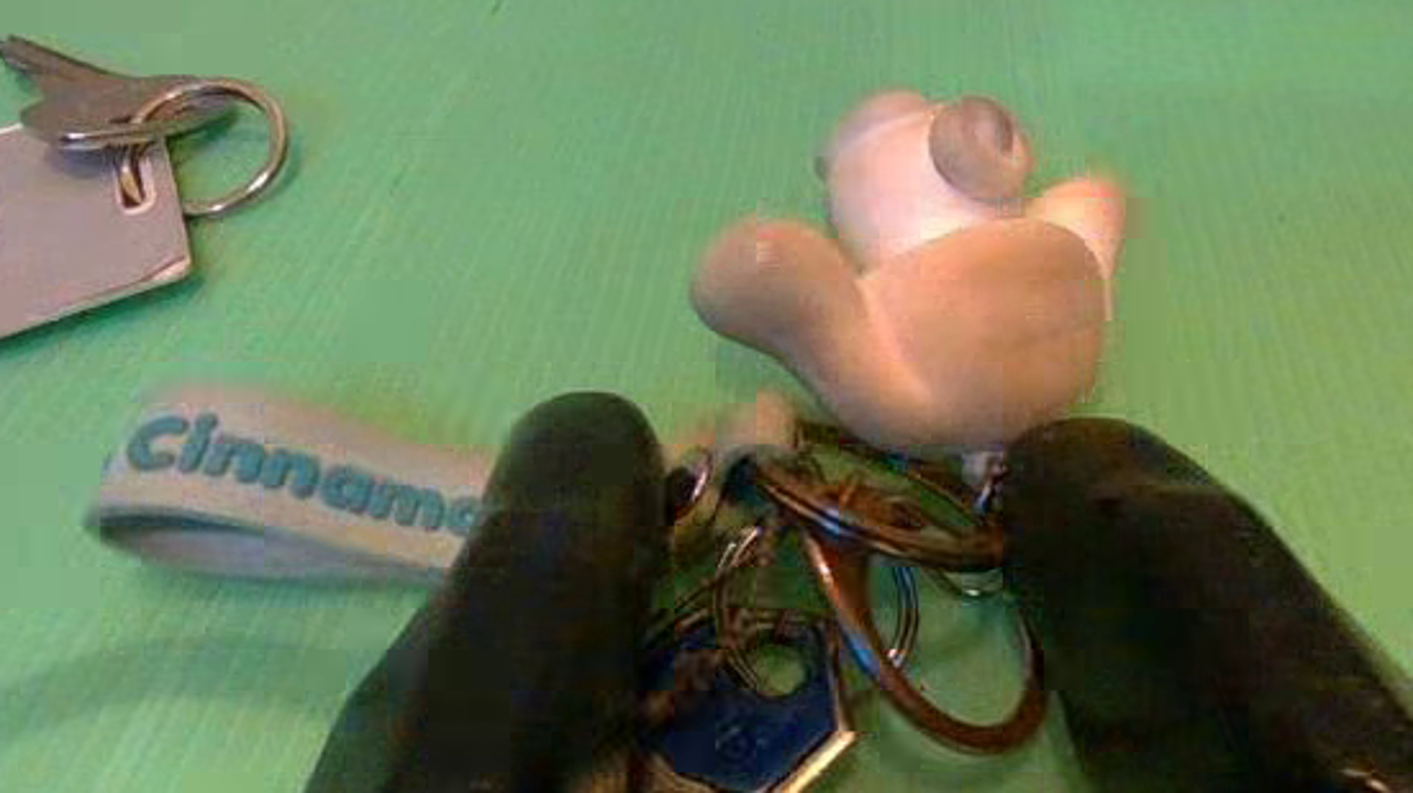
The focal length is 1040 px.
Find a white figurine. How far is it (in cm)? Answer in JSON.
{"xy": [937, 288], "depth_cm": 9.2}
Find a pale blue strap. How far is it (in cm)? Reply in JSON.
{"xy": [273, 483], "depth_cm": 9.7}
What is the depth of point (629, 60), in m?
0.157
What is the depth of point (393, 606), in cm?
9.5
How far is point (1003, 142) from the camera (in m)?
0.099
